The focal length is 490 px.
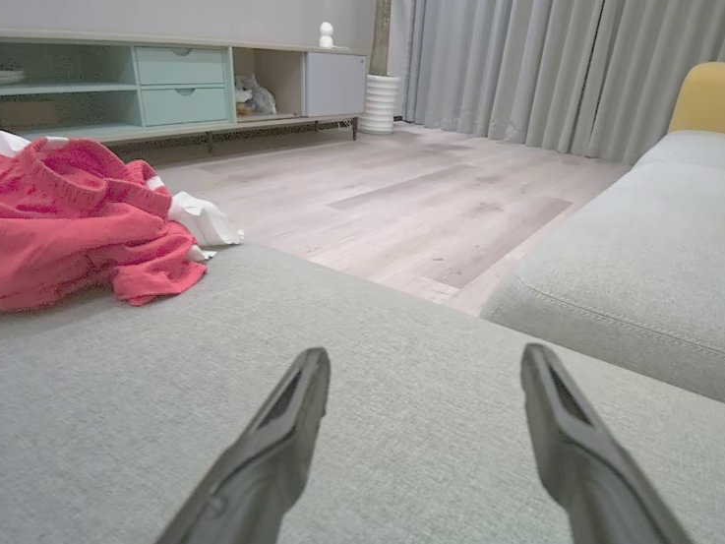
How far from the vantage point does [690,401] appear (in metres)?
0.294

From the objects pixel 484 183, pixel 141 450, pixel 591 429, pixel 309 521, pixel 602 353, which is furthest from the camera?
pixel 484 183

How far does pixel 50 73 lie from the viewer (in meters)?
2.016

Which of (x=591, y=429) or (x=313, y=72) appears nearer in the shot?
(x=591, y=429)

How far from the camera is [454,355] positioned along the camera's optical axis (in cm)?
32.1

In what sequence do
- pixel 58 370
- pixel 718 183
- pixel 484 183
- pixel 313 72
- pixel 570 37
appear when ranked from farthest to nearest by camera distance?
pixel 570 37 → pixel 313 72 → pixel 484 183 → pixel 718 183 → pixel 58 370

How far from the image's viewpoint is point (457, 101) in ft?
12.569

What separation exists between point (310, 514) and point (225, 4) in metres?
2.893

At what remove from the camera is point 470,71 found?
371.4cm

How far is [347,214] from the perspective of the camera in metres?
1.821

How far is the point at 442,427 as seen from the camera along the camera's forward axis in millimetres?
247

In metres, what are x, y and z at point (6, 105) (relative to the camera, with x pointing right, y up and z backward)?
(-1.262, 0.586, -1.897)

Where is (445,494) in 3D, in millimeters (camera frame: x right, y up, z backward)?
(37, -100, -205)

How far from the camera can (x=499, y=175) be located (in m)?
2.586

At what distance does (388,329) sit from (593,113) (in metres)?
3.507

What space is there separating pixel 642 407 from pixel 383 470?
0.569 feet

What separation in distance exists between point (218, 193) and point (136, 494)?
1836 mm

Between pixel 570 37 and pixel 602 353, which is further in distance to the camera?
pixel 570 37

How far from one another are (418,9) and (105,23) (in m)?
2.386

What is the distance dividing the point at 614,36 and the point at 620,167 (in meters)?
0.838

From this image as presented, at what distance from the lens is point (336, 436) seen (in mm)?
239

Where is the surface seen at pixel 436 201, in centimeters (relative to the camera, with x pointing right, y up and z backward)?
(31.5, 29.9, -207.4)

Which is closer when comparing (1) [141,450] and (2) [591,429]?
(2) [591,429]
